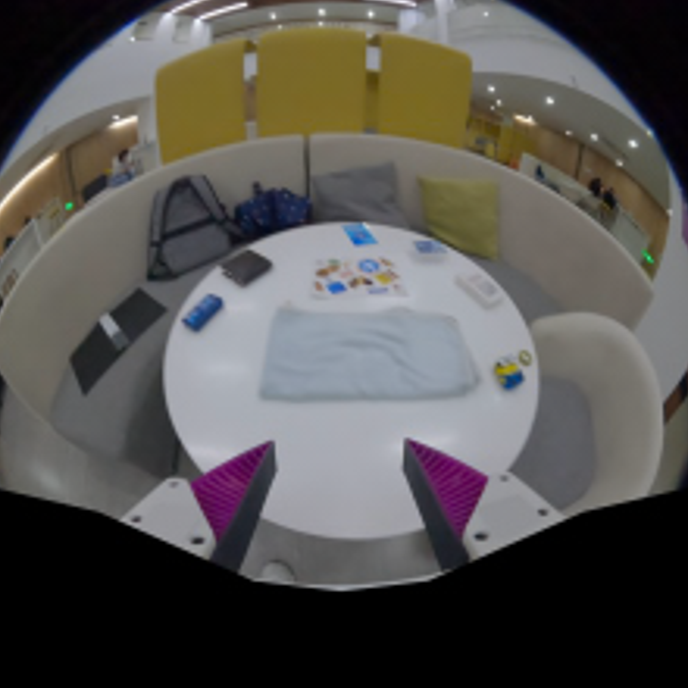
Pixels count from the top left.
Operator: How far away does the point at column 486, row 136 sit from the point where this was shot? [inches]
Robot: 208.7 inches.
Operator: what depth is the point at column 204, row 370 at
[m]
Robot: 0.462 meters.
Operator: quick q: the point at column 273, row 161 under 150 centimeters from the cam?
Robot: Yes.
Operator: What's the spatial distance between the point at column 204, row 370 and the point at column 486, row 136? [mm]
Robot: 8983 millimeters.
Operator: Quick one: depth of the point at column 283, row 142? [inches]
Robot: 41.1 inches.
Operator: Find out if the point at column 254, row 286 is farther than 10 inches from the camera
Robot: Yes.
